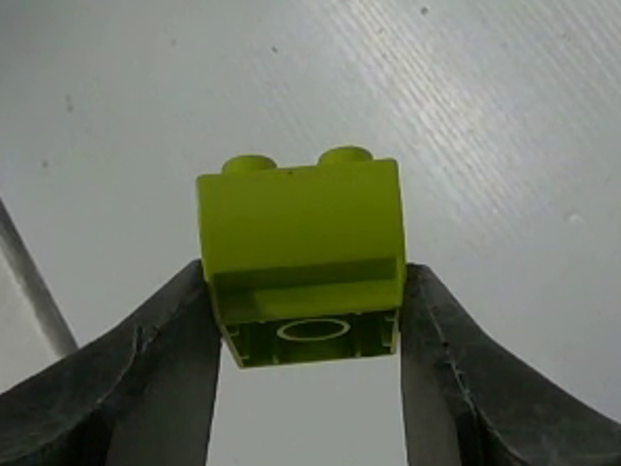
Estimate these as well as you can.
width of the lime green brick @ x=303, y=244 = 31 mm
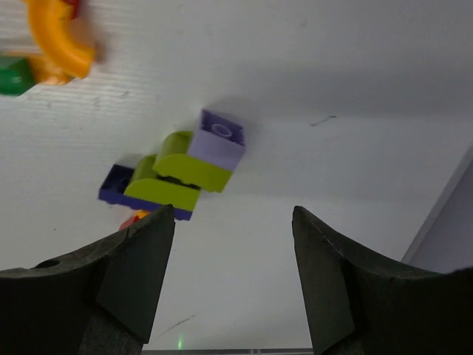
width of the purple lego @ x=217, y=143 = 32 mm
